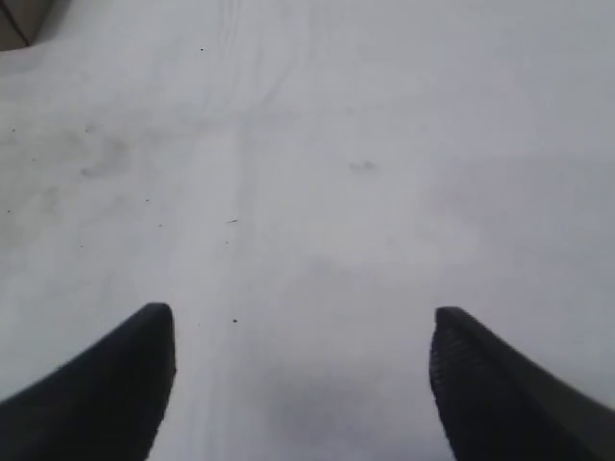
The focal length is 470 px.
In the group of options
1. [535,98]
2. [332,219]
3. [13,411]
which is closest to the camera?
[13,411]

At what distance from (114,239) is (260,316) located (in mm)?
86

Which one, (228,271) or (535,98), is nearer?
(228,271)

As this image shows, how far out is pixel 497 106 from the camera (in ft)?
0.785

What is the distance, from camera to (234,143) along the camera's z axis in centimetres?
25.0

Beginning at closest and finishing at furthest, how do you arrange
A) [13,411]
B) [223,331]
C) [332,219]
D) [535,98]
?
[13,411], [223,331], [332,219], [535,98]

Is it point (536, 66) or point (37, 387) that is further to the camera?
point (536, 66)

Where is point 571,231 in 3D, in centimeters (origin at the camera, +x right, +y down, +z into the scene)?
(10.8, 0.9, 19.5)

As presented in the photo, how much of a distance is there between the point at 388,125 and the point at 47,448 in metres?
0.210

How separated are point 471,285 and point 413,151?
0.242 feet

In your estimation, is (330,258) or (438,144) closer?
(330,258)

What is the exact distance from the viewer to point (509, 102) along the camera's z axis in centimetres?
23.9

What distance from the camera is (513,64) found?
0.833 feet

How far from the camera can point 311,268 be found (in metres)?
0.202

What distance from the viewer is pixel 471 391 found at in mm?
97

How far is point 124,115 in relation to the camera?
27.6 centimetres

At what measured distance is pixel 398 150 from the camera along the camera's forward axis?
23.2 cm

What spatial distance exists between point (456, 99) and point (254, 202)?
0.118 metres

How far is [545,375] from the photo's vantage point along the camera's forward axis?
0.285 ft

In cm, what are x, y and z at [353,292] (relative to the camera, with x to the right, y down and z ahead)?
(1.8, 3.4, 19.3)

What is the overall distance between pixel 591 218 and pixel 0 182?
29.3 centimetres

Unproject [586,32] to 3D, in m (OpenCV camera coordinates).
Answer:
(0.152, -0.097, 0.260)

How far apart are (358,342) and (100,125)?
195 mm
